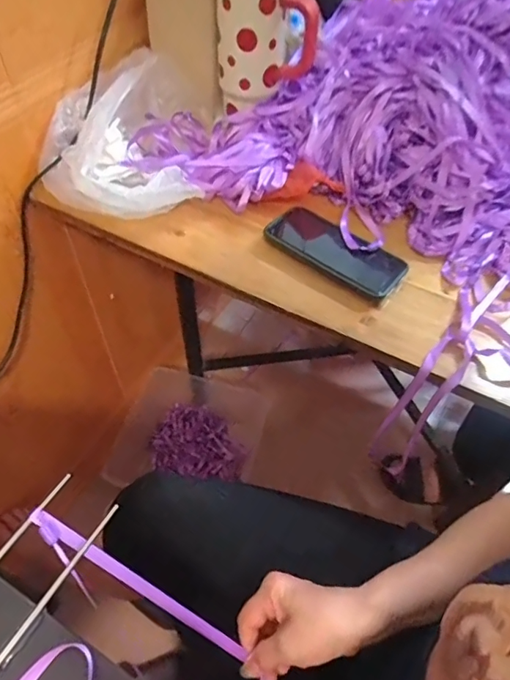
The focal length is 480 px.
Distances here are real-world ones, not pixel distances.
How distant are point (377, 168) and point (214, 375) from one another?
779 mm

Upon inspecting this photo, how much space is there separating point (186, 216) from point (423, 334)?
1.066 feet

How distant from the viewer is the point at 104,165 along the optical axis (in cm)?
59.3

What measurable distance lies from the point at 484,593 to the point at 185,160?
0.543 m

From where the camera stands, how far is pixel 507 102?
57.8cm

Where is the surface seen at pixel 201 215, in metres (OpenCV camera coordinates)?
(-0.070, -0.160, 0.615)

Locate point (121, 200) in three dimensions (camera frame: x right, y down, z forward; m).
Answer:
(-0.154, -0.160, 0.547)

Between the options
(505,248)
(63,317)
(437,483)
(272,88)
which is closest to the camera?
(505,248)

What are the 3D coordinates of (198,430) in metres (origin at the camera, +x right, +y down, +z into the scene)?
(-0.143, 0.232, 1.217)

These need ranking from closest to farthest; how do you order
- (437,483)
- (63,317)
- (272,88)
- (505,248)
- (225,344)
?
(505,248) → (272,88) → (63,317) → (437,483) → (225,344)

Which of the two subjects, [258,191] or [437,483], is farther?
[437,483]

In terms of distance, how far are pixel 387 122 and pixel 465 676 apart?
56.6cm

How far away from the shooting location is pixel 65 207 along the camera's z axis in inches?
23.64

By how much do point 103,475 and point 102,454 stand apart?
44 mm

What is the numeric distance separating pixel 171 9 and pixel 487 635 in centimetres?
74.9

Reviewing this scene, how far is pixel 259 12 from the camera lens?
21.76 inches

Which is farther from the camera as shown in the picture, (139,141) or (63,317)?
(63,317)

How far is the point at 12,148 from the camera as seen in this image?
0.585 metres

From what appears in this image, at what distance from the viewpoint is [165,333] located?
3.774ft

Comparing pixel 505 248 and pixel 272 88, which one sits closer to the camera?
pixel 505 248

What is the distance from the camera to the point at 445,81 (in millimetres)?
558

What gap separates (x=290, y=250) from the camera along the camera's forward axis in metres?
0.552

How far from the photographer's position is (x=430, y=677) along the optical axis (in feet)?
0.990
